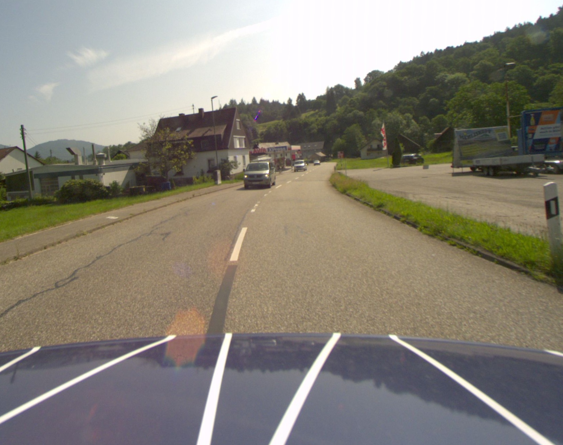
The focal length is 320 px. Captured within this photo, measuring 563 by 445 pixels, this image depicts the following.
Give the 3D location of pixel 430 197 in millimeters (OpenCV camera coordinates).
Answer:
(5938, -1124, 14388)

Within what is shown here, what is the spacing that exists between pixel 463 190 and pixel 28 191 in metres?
52.9

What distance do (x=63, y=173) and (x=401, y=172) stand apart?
4239cm

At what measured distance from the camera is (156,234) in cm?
840

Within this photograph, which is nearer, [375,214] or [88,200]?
[375,214]

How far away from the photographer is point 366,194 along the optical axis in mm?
15115

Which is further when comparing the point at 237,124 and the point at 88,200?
the point at 237,124

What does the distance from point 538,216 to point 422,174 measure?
1668 centimetres

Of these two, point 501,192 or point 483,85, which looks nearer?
point 501,192

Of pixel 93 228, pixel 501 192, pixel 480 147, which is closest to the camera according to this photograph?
pixel 93 228

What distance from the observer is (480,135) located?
2318cm

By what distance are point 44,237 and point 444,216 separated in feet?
34.7

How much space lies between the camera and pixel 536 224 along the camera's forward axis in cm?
859

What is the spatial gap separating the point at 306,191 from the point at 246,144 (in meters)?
31.3

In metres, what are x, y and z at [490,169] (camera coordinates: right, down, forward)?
(11.57, -3.18, 20.17)

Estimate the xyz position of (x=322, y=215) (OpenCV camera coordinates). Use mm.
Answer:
(1213, -281, 10940)

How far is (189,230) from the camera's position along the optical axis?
8843 millimetres

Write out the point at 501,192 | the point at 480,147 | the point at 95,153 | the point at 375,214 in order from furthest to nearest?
1. the point at 95,153
2. the point at 480,147
3. the point at 501,192
4. the point at 375,214

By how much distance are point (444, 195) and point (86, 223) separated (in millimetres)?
13974

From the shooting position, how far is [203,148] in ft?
140

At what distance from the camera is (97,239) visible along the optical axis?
7.78 meters

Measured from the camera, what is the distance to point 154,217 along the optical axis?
11.3 m

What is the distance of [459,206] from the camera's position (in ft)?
38.9
